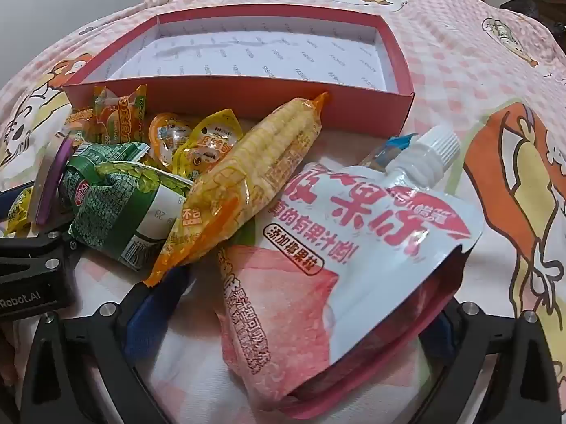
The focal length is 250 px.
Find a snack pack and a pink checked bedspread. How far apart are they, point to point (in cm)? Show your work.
Snack pack: at (228, 195), depth ≈ 6.7 cm
Pink checked bedspread: at (490, 74), depth ≈ 18.3 cm
Difference in the image plane ≈ 25.9 cm
Depth difference = 18.3 − 6.7 = 11.6 cm
Distance = √(difference in the image plane² + depth difference²) = √(25.9² + 11.6²) = 28.4 cm
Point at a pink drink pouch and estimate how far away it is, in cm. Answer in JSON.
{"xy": [336, 274], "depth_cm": 5.4}
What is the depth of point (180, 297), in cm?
8.3
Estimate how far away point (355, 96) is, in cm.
12.6
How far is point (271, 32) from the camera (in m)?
0.243
